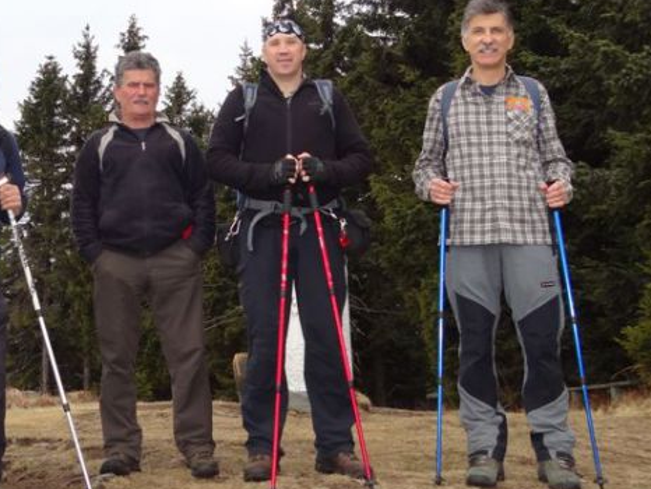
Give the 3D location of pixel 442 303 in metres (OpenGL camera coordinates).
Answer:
(0.64, -0.32, -6.05)

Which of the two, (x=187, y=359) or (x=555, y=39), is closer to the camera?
(x=187, y=359)

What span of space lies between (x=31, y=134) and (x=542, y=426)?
3057cm

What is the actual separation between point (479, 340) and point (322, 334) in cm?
80

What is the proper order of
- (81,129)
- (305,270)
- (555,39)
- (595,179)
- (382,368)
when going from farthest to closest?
(81,129)
(382,368)
(555,39)
(595,179)
(305,270)

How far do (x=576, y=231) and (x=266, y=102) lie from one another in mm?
12520

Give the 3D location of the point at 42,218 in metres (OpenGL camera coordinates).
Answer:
(-9.05, 0.80, -33.23)

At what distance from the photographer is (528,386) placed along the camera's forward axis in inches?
224

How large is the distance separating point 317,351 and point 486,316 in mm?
879

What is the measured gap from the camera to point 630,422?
8.97 meters

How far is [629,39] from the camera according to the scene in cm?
1337

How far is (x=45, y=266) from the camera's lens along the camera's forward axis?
108ft

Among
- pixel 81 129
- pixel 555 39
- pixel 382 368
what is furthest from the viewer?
pixel 81 129

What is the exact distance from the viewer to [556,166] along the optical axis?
5608 millimetres

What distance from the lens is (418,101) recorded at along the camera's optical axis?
64.6 ft

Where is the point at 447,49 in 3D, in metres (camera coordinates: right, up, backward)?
(2.43, 3.90, -21.39)

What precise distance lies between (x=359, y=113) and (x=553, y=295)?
58.3ft

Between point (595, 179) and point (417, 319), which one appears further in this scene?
point (417, 319)

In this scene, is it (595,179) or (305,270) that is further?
(595,179)

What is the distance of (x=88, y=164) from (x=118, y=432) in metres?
1.51

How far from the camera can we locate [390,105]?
19839 mm

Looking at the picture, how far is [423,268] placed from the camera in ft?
61.9

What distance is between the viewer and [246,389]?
18.8 ft
